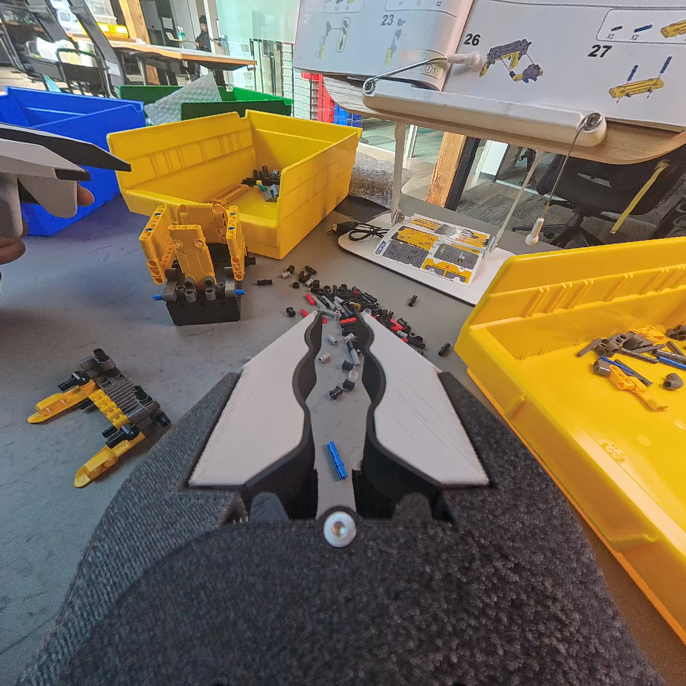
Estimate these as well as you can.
So how far is the spot at (4, 671) from the blue pin @ (336, 460)? Round it.

About 16 cm

How much is the distance from the spot at (422, 272) to the spot at (337, 354)? Round it.

About 18 cm

Would you say the spot at (484, 475) or the spot at (422, 272) is farther from the camera?

The spot at (422, 272)

distance from camera to the spot at (4, 671)? Round it.

About 11 cm

Is the blue pin @ (336, 460) more remote from the camera than the spot at (463, 100)?

No

